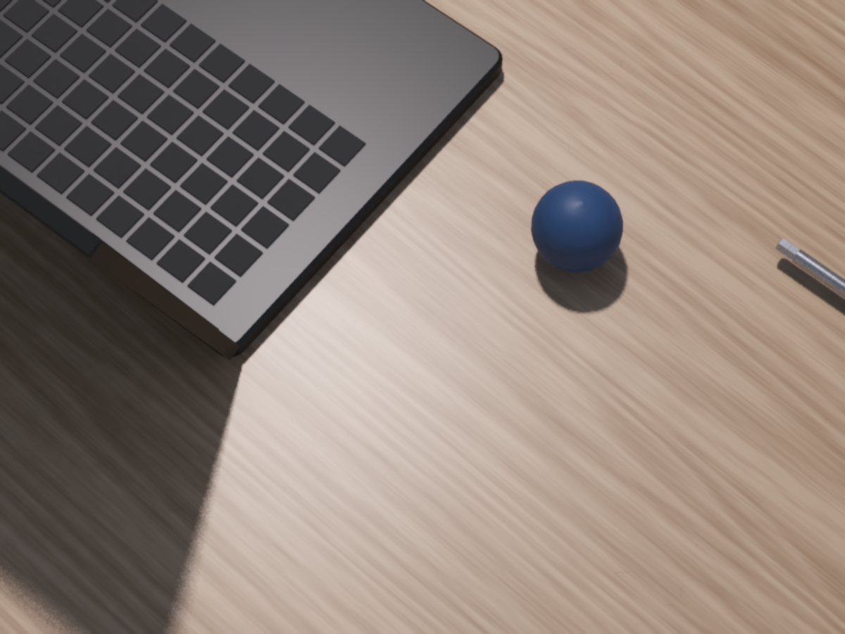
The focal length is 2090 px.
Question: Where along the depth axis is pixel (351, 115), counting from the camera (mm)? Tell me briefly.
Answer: Maybe 1010 millimetres.

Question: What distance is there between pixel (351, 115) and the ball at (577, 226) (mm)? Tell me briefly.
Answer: roughly 133 millimetres

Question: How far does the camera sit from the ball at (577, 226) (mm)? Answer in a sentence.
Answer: I'd estimate 950 millimetres.

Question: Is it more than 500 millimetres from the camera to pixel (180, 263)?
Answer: yes

